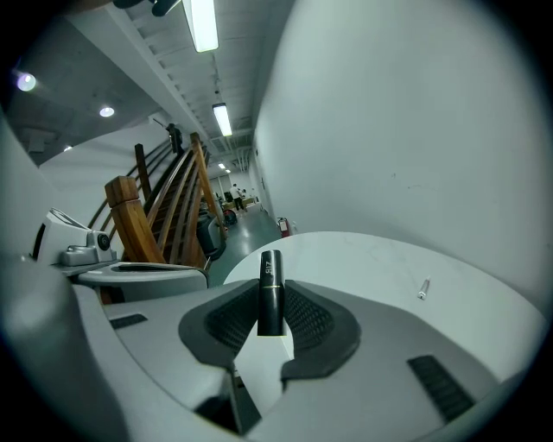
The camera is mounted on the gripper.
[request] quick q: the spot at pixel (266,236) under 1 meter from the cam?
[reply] nope
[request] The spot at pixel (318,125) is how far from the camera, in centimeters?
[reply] 64.3 centimeters
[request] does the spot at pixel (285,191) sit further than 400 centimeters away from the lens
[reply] nope
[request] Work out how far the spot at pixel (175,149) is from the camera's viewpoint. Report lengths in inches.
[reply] 126.1 inches
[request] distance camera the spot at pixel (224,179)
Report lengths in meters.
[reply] 4.569 meters
